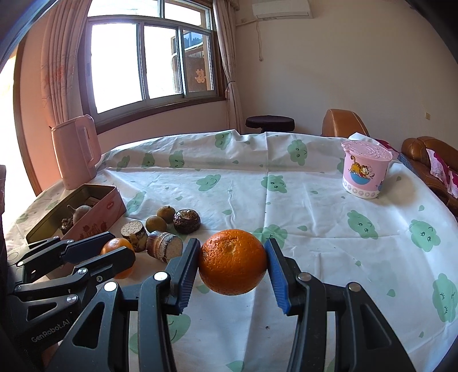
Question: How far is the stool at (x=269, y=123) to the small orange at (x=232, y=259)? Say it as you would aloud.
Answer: One hundred ninety-nine centimetres.

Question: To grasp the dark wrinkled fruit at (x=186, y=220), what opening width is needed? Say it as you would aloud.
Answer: Four centimetres.

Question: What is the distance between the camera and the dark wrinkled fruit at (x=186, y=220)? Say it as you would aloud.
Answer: Twenty-two centimetres.

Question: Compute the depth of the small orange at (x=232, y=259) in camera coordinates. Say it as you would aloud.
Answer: Ten centimetres.

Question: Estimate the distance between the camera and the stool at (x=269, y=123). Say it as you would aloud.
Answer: One hundred eighty-three centimetres.

